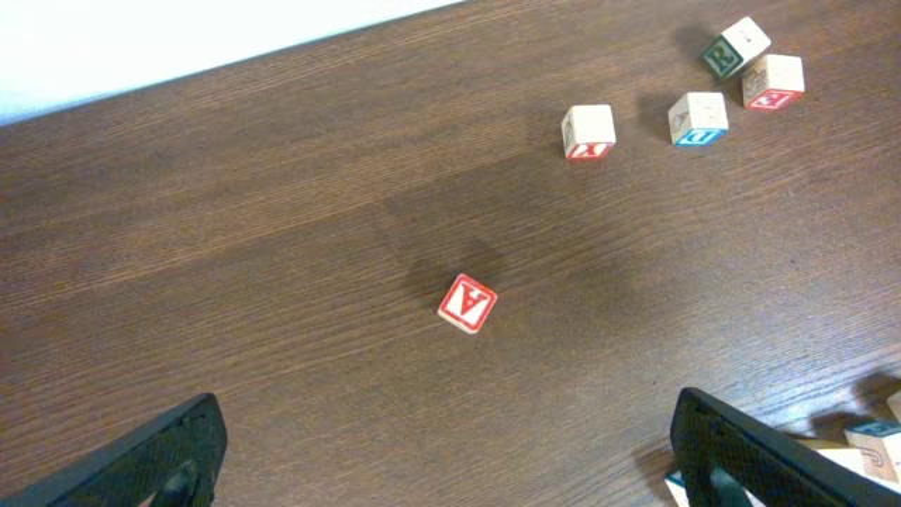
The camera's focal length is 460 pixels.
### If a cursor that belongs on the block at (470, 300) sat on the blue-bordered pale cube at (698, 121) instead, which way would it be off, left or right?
right

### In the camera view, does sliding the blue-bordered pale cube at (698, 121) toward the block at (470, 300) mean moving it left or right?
left

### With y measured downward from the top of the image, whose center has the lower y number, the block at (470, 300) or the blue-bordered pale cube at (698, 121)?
the blue-bordered pale cube

